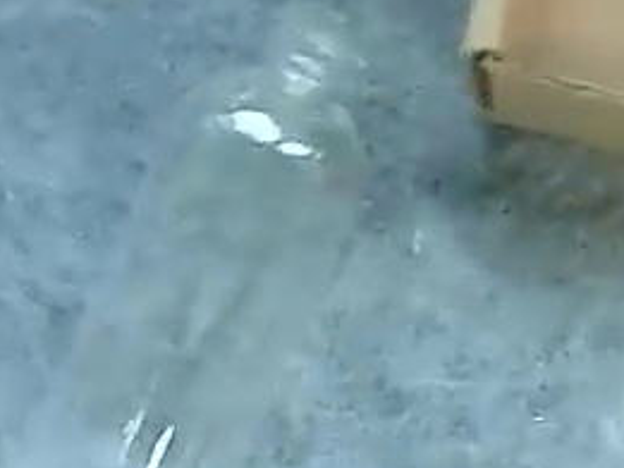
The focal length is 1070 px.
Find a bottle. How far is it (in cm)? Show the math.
Position in the image: (211, 297)
Edge pixels: (119, 240), (311, 328)
Apparent size = sqrt((311 - 119)**2 + (328 - 240)**2) = 211 px
Real size ~ 4.8 cm
Depth = focal length * real size / apparent size = 1070 * 4.8 / 211 = 24.3 cm
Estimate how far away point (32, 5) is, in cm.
24.7
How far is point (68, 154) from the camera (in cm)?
24.5
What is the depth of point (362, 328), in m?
0.234
